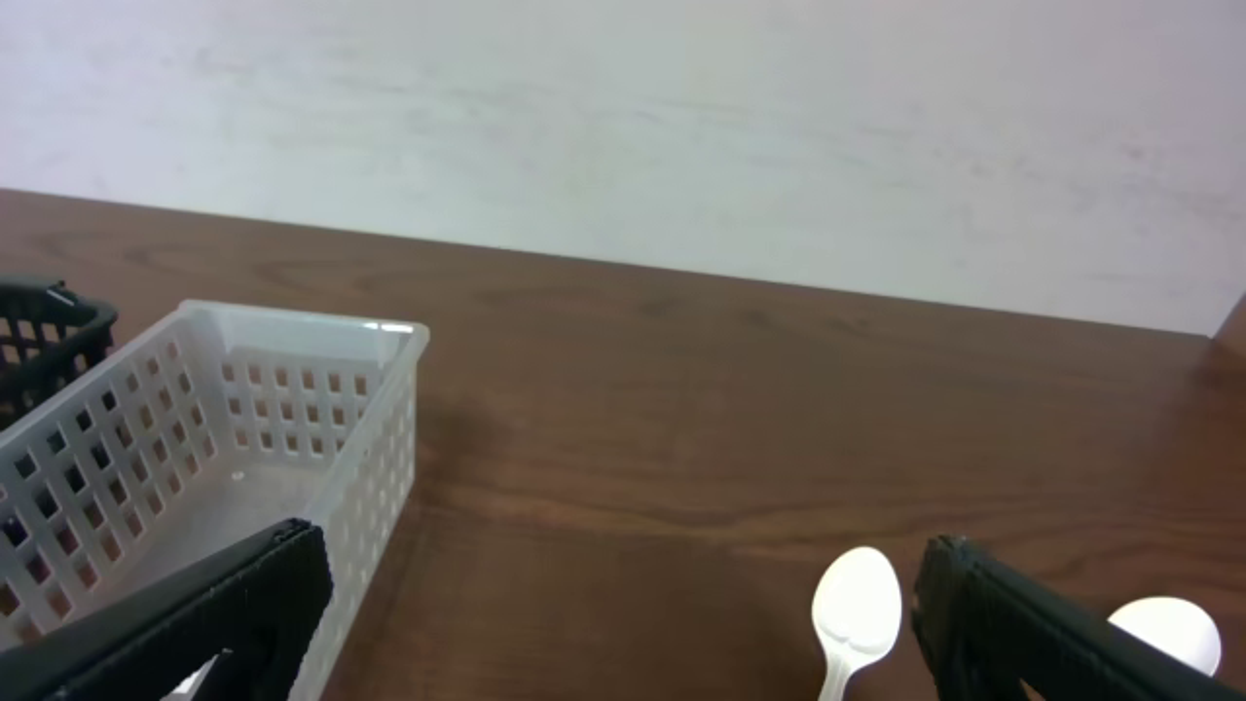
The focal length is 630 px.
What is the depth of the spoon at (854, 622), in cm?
28.2
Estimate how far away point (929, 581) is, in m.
0.092
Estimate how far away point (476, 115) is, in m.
0.543
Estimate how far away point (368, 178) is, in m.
0.579
